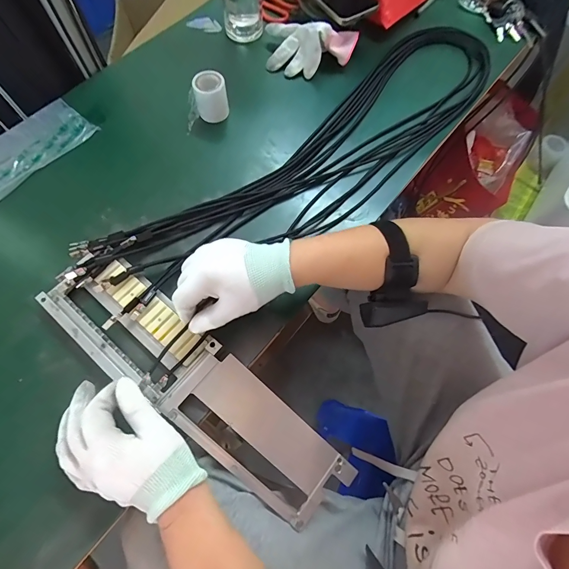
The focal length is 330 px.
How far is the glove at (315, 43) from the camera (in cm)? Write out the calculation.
Endpoints: (266, 33), (358, 32)
True size ~ 14.7 cm
Size in the image = sqrt((358 - 266)**2 + (33 - 32)**2) = 92 px
Depth = focal length * true size / size in the image = 330 * 14.7 / 92 = 52.7 cm
